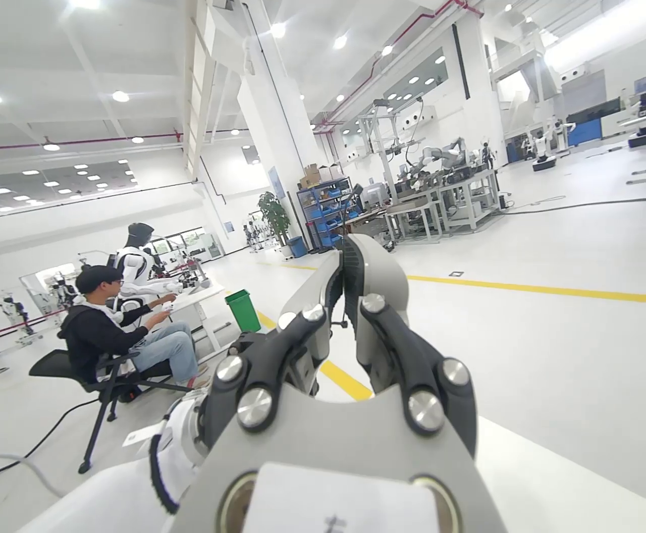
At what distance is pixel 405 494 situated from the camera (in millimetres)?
43

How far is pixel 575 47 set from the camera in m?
4.893

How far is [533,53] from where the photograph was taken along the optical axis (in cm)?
512.6

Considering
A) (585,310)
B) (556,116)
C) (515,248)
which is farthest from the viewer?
(556,116)

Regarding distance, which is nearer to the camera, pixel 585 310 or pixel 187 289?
pixel 585 310

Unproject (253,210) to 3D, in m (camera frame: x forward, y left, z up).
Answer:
(7.251, 2.865, 1.266)

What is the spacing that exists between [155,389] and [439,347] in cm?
244.0

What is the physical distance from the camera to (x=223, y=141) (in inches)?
276.00

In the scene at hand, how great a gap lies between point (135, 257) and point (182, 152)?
6853 mm

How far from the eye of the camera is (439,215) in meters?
3.940

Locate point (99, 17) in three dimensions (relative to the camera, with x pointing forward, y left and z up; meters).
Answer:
(3.496, 3.852, 3.676)

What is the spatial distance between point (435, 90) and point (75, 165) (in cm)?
975.9

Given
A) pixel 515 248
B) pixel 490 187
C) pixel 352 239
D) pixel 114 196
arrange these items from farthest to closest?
pixel 114 196
pixel 490 187
pixel 515 248
pixel 352 239

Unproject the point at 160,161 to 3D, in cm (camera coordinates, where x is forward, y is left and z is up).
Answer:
(688.9, 557.3, 268.3)

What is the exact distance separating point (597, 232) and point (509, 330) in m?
1.837

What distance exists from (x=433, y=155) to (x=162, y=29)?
530.5 centimetres

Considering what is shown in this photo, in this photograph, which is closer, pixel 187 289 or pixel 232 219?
pixel 187 289

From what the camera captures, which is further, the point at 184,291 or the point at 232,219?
the point at 232,219

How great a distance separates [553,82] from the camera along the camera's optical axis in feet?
16.673

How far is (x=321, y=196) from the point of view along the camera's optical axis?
15.858 feet

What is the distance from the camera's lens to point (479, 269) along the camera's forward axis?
2369 mm

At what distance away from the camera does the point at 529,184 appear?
15.752ft

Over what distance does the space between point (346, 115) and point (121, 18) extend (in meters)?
5.236
